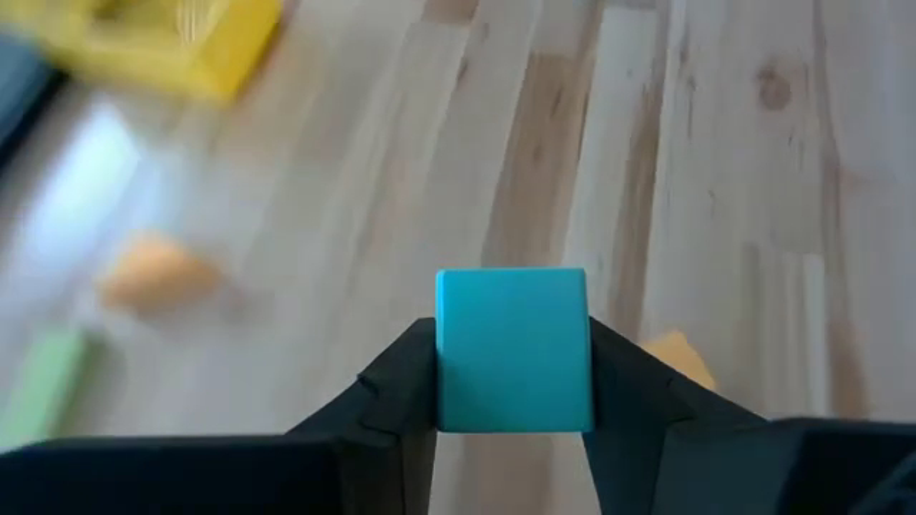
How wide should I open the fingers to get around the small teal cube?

about 1.1 in

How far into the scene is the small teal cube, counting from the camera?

about 3.4 in

